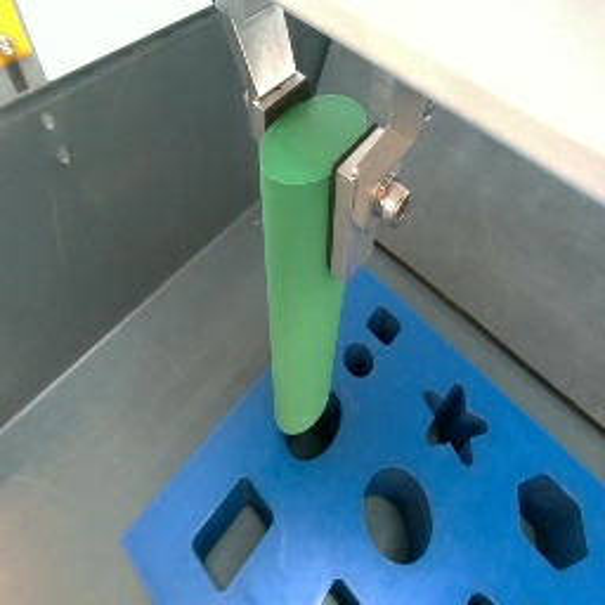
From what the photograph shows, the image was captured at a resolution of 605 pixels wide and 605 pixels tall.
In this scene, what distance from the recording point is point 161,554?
0.208 metres

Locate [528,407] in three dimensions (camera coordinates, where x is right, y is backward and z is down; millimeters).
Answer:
(202, -318, 69)

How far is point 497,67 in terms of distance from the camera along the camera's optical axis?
67 mm

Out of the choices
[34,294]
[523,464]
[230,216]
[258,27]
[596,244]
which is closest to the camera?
[258,27]

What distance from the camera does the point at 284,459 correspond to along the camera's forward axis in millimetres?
236

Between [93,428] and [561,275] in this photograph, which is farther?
[561,275]

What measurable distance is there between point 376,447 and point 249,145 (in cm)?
26.1

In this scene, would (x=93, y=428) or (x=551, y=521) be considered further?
(x=93, y=428)

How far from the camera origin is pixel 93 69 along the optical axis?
260 millimetres

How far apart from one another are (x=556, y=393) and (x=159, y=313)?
362 mm

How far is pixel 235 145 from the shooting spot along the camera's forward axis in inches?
14.56

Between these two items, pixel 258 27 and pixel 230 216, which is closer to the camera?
pixel 258 27

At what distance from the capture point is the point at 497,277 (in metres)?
0.338

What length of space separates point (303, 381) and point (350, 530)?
0.287 feet

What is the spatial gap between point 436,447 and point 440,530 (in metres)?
0.039

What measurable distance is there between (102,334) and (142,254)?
0.209 ft

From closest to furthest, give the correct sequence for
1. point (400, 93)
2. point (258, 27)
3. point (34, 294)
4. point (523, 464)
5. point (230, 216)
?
point (400, 93), point (258, 27), point (523, 464), point (34, 294), point (230, 216)

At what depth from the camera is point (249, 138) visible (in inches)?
14.99

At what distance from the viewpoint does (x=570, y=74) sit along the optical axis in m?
0.062

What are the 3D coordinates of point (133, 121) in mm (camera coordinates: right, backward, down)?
(-128, -289, -107)

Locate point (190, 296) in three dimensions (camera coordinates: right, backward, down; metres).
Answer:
(-0.101, -0.352, -0.004)

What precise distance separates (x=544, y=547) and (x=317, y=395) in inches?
7.51

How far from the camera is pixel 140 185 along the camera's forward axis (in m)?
0.309
